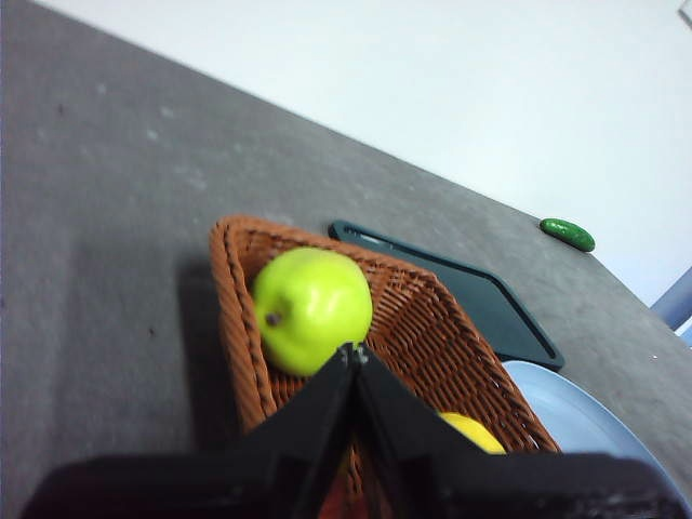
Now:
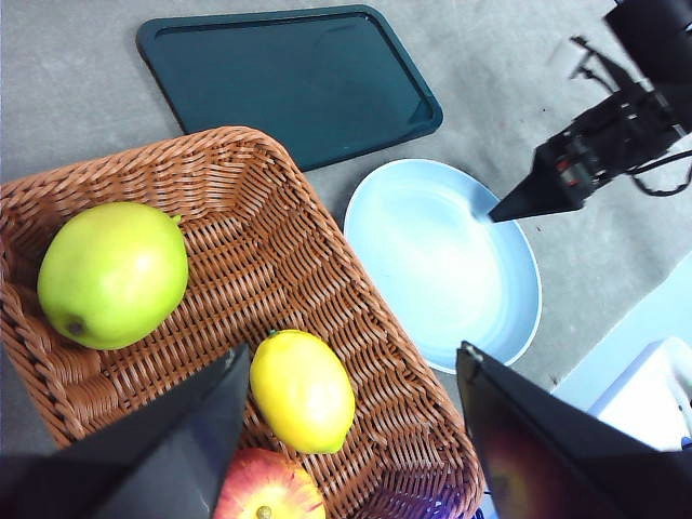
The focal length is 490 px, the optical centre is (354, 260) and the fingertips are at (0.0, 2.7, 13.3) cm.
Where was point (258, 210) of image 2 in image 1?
[412, 341]
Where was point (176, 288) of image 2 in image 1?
[362, 323]
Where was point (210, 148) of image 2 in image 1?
[390, 269]
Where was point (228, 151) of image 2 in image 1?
[403, 279]
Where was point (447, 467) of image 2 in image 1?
out of view
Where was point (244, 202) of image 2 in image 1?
[400, 332]
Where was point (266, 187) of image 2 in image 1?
[426, 320]
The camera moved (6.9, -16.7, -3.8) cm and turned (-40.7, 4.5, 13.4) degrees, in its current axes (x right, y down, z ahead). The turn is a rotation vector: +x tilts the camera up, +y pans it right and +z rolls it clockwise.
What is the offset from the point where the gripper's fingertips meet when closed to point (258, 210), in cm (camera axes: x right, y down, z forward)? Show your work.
Same point in image 1: (412, 341)
Lens distortion: small
With the camera's turn undone = (412, 341) rotated by (40.7, -4.5, -13.4) degrees = (351, -48)
Shift in y = -48 - 210 = -258 px
Pixels from centre = -48 - 260 = -308 px
Depth = (focal length × move down - pixels from centre × move ahead) / shift = (490 × (-16.7) - (-308) × (-3.8)) / (-258) = (-8183 - 1170.4) / (-258) = -9353.4 / (-258) = 36.3 cm
Right of the camera = (x - centre x) × depth / focal length = (258 - 354) × 36.3 / 490 = -7.1 cm
Down from the camera = (y - centre y) × depth / focal length = (210 - 260) × 36.3 / 490 = -3.7 cm
Offset = (right, down, depth) - fingertips = (-7.1, -3.7, 36.3) - (0.0, 2.7, 13.3) = (-7.1, -6.4, 23.0) cm
Would closing now pinch that exact spot? no
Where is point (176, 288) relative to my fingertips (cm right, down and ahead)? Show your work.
Same point in image 1: (362, 323)
Lens distortion: small
With the camera's turn undone = (362, 323) rotated by (40.7, -4.5, -13.4) degrees = (289, -58)
Shift in y = -58 - 288 = -346 px
Pixels from centre = -58 - 260 = -318 px
Depth = (focal length × move down - pixels from centre × move ahead) / shift = (490 × (-16.7) - (-318) × (-3.8)) / (-346) = (-8183 - 1208.4) / (-346) = -9391.4 / (-346) = 27.1 cm
Right of the camera = (x - centre x) × depth / focal length = (176 - 354) × 27.1 / 490 = -9.8 cm
Down from the camera = (y - centre y) × depth / focal length = (288 - 260) × 27.1 / 490 = 1.5 cm
Offset = (right, down, depth) - fingertips = (-9.8, 1.5, 27.1) - (0.0, 2.7, 13.3) = (-9.8, -1.2, 13.8) cm
Would closing now pinch that exact spot? no
